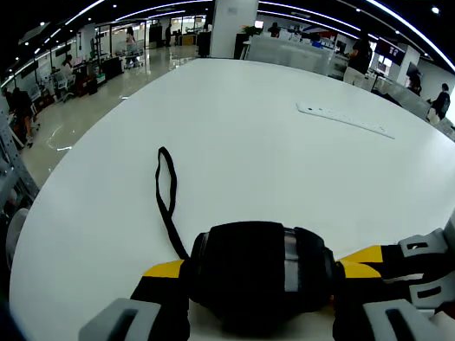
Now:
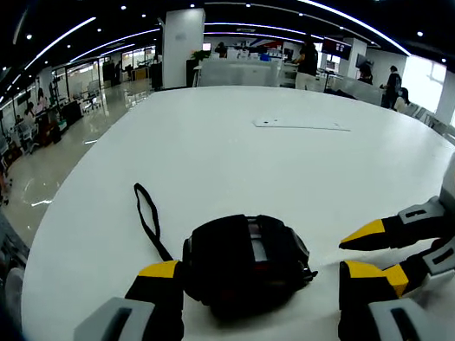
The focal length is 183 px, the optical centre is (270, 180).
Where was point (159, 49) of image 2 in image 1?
[210, 19]
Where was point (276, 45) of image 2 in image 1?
[329, 35]
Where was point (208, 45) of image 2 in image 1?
[260, 23]
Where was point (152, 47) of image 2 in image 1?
[203, 16]
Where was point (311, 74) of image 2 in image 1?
[361, 72]
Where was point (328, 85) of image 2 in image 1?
[375, 86]
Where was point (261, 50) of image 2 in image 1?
[313, 37]
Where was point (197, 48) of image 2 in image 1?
[249, 23]
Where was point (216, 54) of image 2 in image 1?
[267, 33]
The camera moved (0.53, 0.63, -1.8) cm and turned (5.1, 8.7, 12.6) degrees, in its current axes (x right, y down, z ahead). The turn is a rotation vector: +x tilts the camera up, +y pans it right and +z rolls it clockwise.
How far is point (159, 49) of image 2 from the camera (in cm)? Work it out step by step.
Same point in image 1: (210, 19)
Lens distortion: too large to triangulate
Depth ≈ 361.0 cm
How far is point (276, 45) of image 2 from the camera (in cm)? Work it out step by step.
Same point in image 1: (329, 35)
Lens distortion: too large to triangulate
Depth ≈ 534.2 cm
